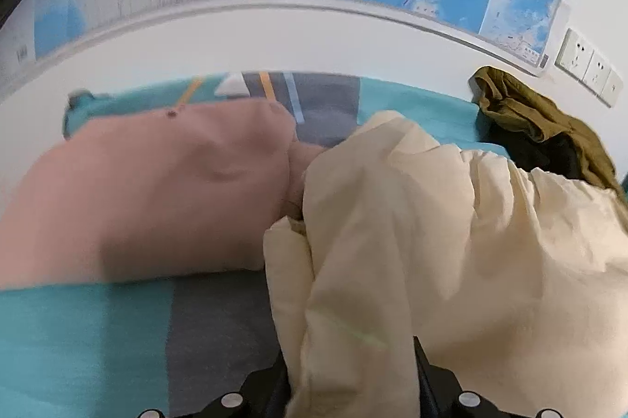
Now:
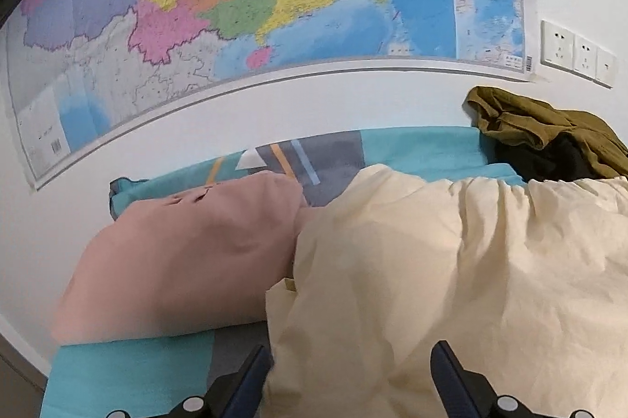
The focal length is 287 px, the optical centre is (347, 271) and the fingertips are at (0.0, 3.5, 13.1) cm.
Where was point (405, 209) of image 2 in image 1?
[427, 164]
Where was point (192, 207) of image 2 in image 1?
[164, 126]
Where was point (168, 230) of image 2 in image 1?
[130, 147]
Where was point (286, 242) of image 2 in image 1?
[281, 178]
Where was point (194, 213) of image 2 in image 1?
[166, 133]
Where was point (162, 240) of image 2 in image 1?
[121, 159]
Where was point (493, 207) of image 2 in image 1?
[508, 185]
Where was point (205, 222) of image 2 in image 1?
[180, 142]
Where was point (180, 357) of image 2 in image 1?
[130, 312]
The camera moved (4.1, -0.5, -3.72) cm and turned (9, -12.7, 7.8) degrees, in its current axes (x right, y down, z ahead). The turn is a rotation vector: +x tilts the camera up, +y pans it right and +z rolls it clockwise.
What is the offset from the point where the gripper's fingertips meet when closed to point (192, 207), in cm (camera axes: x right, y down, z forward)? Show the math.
In image 1: (164, 126)
Lens distortion: too large to triangulate
Depth ≈ 24.0 cm
Right of the camera ≈ -14.7 cm
Down from the camera ≈ -6.1 cm
Offset = (right, down, depth) - fingertips = (-14.7, -6.1, 24.0) - (0.0, 3.5, 13.1) = (-14.7, -9.6, 10.9) cm
Would closing now pinch that exact spot? no
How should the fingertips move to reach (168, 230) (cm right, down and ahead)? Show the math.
In image 1: (130, 147)
Lens distortion: too large to triangulate
Depth ≈ 22.2 cm
Right of the camera ≈ -16.3 cm
Down from the camera ≈ -3.8 cm
Offset = (right, down, depth) - fingertips = (-16.3, -3.8, 22.2) - (0.0, 3.5, 13.1) = (-16.3, -7.3, 9.1) cm
Would closing now pinch that exact spot? no
